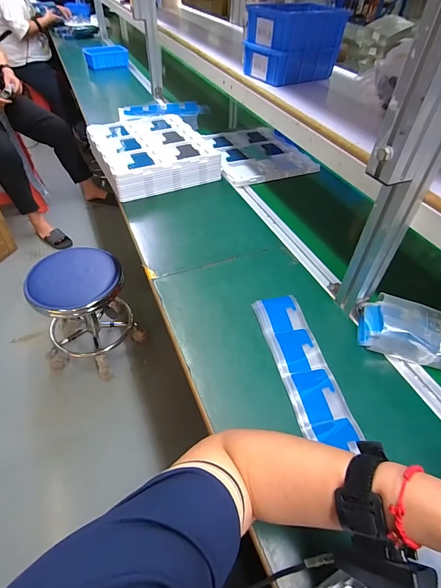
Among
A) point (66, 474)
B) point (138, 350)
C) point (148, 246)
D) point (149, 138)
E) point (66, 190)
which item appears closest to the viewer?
point (148, 246)

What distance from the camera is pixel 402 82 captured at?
1.077 ft

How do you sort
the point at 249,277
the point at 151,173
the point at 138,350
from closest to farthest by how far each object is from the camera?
1. the point at 249,277
2. the point at 151,173
3. the point at 138,350

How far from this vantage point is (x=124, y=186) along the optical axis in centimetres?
76.2

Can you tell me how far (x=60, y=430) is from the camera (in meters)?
1.10

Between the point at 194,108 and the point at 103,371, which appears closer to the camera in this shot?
the point at 194,108

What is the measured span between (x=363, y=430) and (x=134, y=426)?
91.3 cm

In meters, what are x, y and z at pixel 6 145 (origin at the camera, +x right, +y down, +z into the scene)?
(-1.031, -0.712, 1.548)

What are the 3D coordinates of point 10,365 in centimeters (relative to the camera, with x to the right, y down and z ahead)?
(-80.6, 27.5, 123.8)

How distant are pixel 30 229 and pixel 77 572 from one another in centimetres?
198.0

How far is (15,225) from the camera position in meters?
1.84

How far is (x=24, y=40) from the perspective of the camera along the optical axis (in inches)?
79.67

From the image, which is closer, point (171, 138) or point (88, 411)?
point (171, 138)

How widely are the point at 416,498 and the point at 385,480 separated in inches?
0.89

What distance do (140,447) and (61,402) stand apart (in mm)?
330

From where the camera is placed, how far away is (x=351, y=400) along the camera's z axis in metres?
0.46

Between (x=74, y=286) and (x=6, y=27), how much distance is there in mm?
1949

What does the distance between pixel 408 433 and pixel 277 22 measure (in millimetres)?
750

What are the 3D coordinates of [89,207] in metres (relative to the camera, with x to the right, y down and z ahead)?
(-0.801, -0.524, 1.961)

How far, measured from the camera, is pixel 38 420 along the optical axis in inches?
44.18

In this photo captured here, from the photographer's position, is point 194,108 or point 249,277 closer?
point 249,277

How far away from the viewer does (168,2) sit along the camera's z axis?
153.3cm

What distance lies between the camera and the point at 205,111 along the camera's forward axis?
42.07 inches
